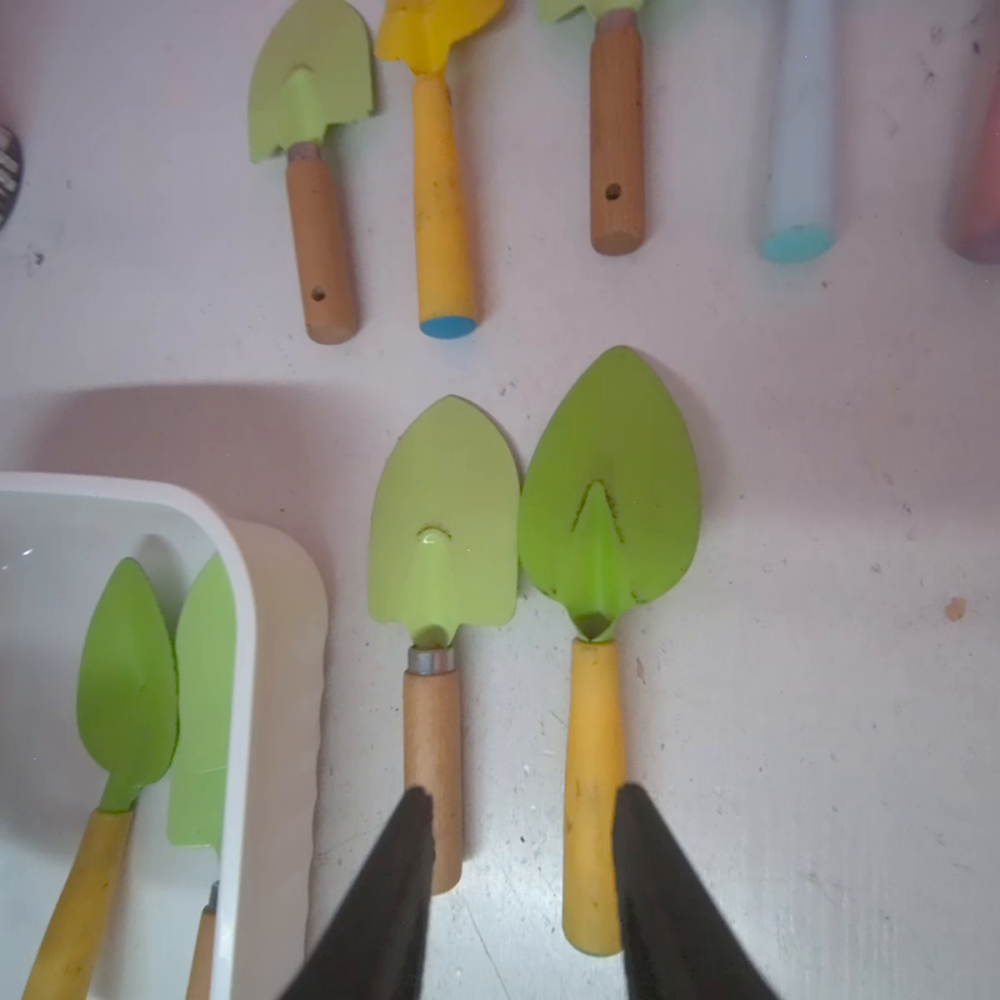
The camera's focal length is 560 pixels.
Horizontally, the green blade @ (610, 505) is offset from the gripper to the right.
The along-axis distance from the fingertips to the green blade @ (610, 505) works out to 4.9in.
